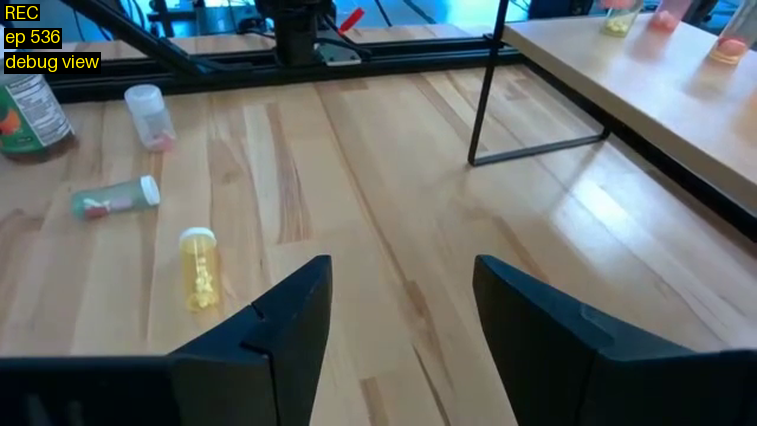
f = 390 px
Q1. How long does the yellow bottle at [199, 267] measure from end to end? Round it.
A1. 6 cm

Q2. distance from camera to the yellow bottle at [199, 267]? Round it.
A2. 30 cm

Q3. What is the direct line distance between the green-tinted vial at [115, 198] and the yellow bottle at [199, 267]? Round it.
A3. 11 cm

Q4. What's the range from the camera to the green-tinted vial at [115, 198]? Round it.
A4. 33 cm

